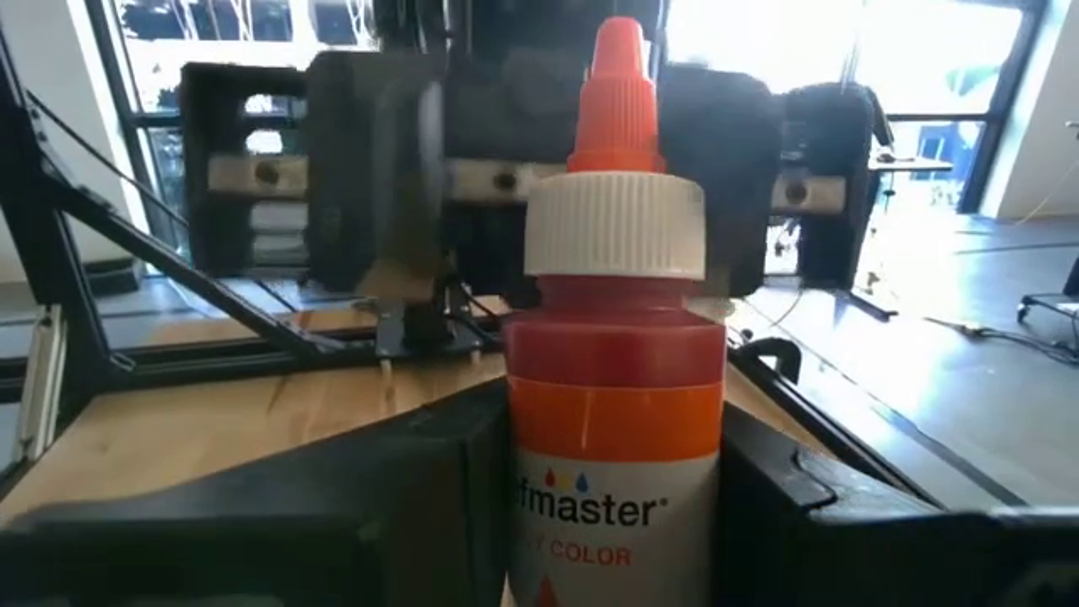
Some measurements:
How wide should I open the fingers to get around the white cap? A rough figure will do. 14 mm
Depth to the white cap, please. A rough figure will do. 75 mm
Length of the orange label (longest side)? A rough figure will do. 30 mm
